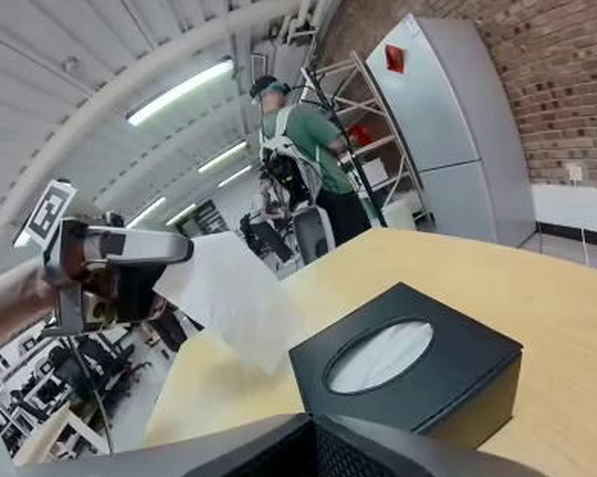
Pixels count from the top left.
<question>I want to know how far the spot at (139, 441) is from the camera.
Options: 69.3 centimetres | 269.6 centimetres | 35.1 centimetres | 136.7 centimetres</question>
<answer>136.7 centimetres</answer>
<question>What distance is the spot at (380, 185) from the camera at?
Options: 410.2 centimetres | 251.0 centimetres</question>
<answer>251.0 centimetres</answer>
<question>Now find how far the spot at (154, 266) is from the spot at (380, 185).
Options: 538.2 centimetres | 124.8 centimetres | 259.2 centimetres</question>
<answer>259.2 centimetres</answer>
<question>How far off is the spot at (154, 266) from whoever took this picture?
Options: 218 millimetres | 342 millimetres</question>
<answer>218 millimetres</answer>
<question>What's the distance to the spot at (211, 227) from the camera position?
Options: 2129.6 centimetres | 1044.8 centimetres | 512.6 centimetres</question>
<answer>512.6 centimetres</answer>
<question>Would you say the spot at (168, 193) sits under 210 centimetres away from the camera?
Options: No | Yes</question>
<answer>No</answer>
